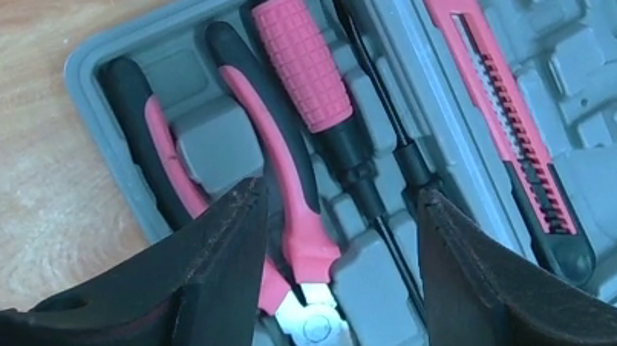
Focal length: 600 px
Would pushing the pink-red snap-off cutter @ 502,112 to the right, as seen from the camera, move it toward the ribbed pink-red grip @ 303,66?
no
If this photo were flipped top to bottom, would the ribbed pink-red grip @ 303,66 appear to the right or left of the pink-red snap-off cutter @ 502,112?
left
